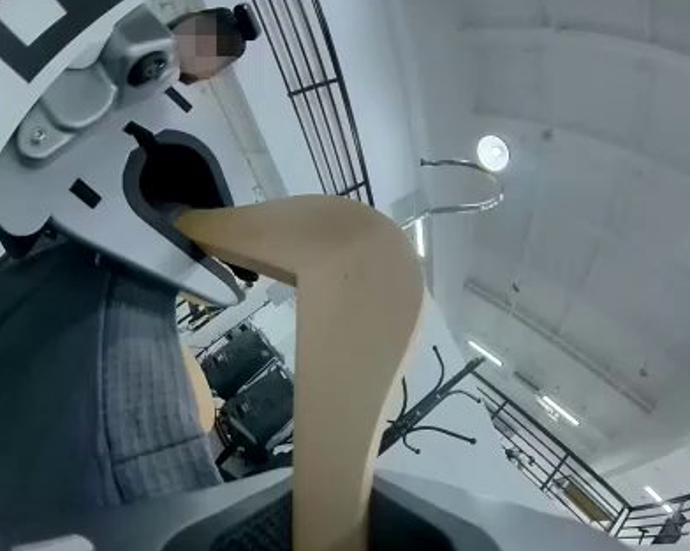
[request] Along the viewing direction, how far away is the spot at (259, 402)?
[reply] 2870 millimeters.
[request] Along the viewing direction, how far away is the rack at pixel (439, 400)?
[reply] 826 millimeters.
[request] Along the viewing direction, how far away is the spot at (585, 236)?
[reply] 3449 millimeters.
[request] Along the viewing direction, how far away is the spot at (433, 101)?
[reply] 4014 millimeters.
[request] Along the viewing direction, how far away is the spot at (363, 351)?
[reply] 94 millimeters.
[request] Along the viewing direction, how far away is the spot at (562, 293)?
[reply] 4206 millimeters.
